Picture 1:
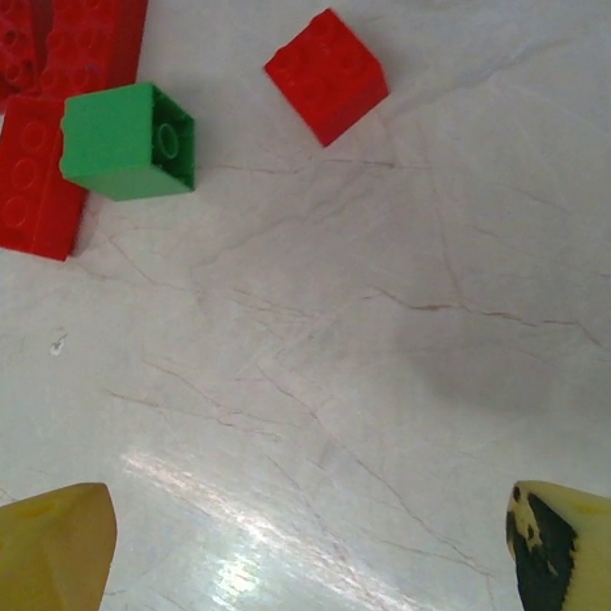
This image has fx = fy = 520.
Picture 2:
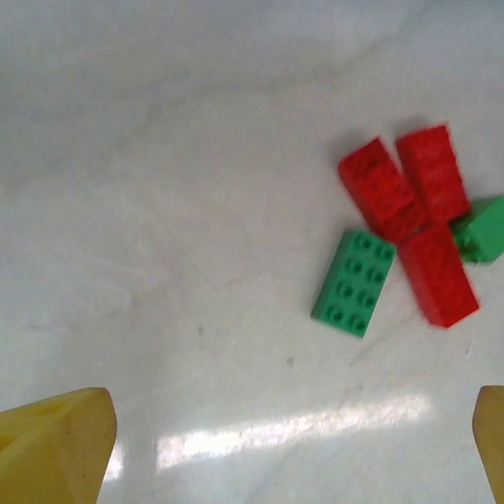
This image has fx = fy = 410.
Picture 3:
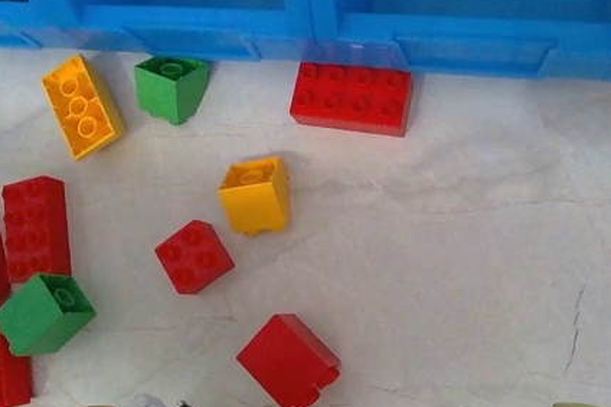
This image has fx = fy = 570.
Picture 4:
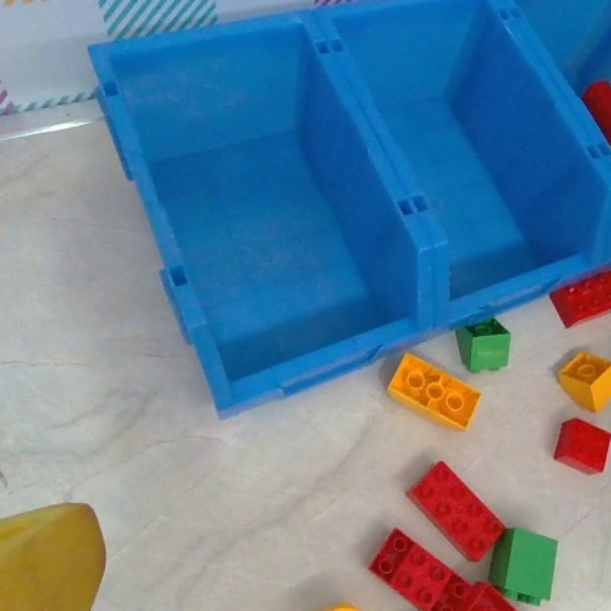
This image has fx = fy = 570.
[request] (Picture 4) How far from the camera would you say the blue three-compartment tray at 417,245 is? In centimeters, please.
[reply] Approximately 34.5 centimetres.
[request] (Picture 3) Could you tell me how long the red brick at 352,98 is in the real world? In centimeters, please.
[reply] Approximately 6.5 centimetres.
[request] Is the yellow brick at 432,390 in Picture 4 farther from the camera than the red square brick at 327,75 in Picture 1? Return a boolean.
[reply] True
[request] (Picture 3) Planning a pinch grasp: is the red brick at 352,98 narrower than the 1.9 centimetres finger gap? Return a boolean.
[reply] False
